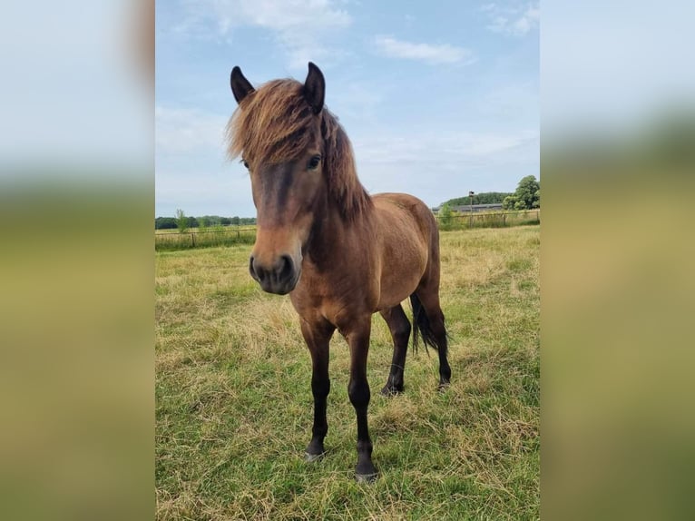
Prompt: Tell me the distance from the viewpoint to the brown horse located at (333, 244). Answer in metres. Digits only.
Response: 1.63

